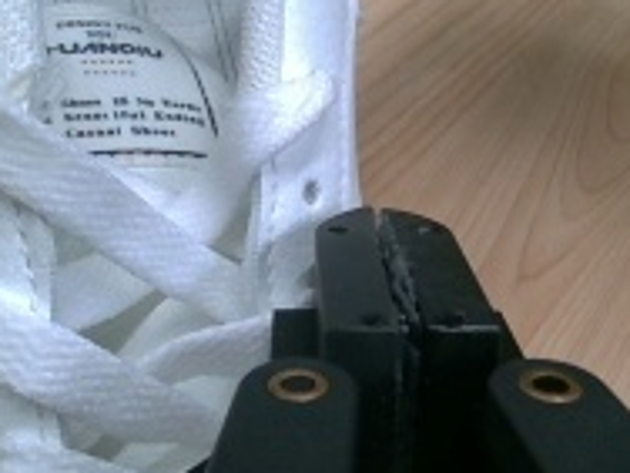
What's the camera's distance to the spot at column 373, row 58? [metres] 0.234 metres
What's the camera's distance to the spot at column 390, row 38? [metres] 0.241 metres
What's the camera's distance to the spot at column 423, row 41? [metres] 0.245 metres
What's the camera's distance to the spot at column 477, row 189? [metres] 0.223 metres
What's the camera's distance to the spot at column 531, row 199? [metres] 0.229 metres
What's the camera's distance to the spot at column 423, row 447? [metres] 0.078 metres
